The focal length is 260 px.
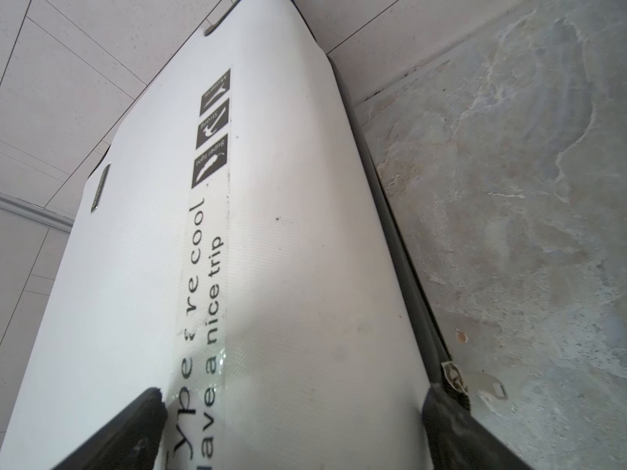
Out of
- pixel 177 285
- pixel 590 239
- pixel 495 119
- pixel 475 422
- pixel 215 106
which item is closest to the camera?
pixel 475 422

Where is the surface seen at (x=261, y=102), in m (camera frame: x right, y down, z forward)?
(-0.027, -0.063, 0.137)

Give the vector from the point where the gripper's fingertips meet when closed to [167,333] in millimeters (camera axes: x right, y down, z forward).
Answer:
(-51, -18, 14)

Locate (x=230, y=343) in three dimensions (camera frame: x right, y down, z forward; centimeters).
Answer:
(-3.0, 3.6, 8.9)

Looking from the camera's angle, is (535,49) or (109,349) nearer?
(109,349)

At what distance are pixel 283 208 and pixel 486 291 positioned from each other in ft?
0.71

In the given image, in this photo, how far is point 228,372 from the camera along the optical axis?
84 mm

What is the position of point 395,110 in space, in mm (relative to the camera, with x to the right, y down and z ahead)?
(105, -151, 371)

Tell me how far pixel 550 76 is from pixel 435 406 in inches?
13.10

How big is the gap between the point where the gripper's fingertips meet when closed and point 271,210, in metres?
0.07

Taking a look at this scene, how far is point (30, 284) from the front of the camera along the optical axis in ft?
1.85

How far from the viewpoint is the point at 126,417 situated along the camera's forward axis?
0.224ft

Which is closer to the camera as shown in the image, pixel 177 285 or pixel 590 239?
pixel 177 285

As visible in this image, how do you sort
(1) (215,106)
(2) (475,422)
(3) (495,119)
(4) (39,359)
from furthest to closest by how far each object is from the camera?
(3) (495,119)
(4) (39,359)
(1) (215,106)
(2) (475,422)

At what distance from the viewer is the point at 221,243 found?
109mm

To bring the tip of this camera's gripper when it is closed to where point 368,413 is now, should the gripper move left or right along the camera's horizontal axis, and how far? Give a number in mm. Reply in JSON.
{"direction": "right", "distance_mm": 27}

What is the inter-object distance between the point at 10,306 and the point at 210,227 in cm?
78.5

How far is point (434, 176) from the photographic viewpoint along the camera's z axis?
0.31m

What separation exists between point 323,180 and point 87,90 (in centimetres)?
48.6

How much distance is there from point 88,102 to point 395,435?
1.858ft

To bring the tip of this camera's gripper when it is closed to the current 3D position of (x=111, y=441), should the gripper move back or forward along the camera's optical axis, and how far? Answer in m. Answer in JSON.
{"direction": "back", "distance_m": 0.031}

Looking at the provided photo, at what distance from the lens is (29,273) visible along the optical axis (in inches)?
22.32

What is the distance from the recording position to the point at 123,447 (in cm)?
6.2

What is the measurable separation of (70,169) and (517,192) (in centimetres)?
73.9

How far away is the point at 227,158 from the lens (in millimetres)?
130

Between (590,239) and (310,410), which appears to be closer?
(310,410)

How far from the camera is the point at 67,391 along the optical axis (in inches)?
5.36
